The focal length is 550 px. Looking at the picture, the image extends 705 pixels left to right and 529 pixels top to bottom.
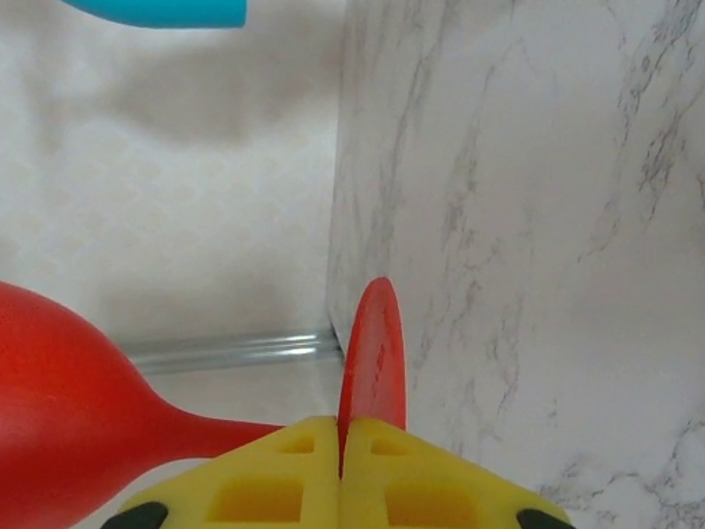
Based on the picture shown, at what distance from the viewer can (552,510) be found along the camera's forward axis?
6.4 centimetres

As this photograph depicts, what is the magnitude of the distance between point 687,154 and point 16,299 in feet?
0.715

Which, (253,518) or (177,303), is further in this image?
(177,303)

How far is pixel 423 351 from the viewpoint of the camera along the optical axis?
448 millimetres

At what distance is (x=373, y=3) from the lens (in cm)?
52.0

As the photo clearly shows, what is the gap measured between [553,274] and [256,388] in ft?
1.882

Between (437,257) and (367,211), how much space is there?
183 mm

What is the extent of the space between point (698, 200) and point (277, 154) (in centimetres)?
54.4

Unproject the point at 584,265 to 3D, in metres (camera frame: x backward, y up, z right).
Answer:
(-0.251, -0.001, 0.105)

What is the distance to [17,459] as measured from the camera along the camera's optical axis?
116 millimetres

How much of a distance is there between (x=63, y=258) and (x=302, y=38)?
1.312ft

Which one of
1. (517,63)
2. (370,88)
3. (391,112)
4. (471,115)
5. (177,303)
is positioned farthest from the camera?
(177,303)

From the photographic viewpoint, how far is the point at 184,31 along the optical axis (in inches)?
22.80

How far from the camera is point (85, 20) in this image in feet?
1.804

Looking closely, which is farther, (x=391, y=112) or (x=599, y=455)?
(x=391, y=112)

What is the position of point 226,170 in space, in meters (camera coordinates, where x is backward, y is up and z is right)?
(-0.673, 0.115, -0.155)

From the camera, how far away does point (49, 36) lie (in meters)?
0.549

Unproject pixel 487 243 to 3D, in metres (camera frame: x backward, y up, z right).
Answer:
(-0.335, 0.013, 0.082)

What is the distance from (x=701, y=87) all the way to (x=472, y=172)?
16.8cm

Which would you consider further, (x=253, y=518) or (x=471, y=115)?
(x=471, y=115)

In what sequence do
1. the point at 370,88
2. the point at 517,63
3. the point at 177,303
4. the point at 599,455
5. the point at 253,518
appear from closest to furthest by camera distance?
the point at 253,518
the point at 599,455
the point at 517,63
the point at 370,88
the point at 177,303

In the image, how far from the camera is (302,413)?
0.737 meters

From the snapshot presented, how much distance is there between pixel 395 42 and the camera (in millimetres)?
469
